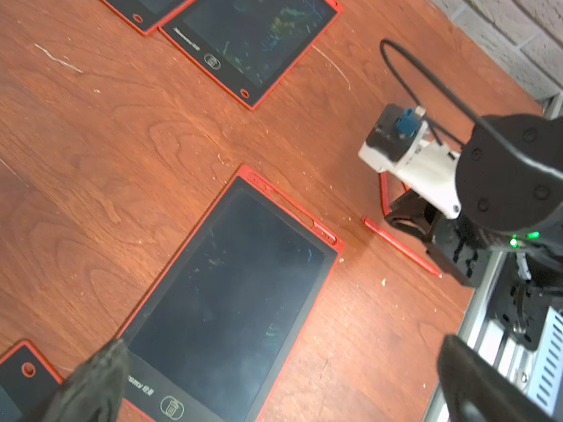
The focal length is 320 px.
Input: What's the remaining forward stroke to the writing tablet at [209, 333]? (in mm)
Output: 134 mm
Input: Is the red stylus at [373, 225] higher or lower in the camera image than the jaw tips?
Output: Higher
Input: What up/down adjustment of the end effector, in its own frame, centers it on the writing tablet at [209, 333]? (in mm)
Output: 173 mm down
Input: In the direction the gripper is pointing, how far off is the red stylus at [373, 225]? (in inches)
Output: 9.4 in
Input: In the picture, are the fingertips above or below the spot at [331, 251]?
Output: Below
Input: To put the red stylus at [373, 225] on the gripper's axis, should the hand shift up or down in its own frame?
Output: Down
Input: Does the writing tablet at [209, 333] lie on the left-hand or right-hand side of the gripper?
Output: Left
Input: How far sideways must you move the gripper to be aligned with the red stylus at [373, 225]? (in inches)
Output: 4.0 in to the right
